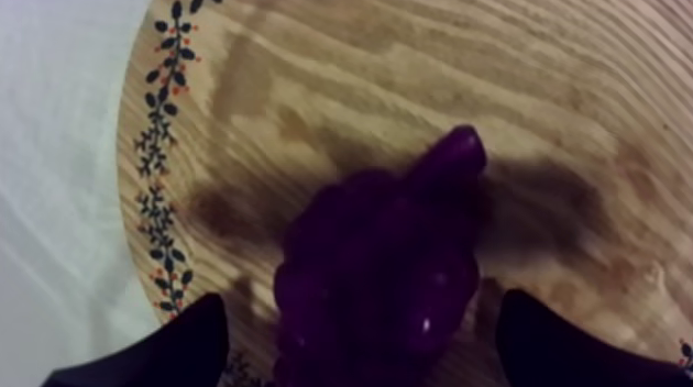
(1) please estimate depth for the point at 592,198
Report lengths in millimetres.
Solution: Around 155 millimeters.
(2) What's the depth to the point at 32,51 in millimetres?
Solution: That's 220 millimeters.
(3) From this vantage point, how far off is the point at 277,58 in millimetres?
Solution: It's roughly 178 millimeters from the lens.
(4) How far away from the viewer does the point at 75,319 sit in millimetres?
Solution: Roughly 251 millimeters from the viewpoint.
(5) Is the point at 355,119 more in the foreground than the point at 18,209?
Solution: yes
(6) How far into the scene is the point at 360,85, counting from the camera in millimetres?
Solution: Somewhere near 172 millimeters.
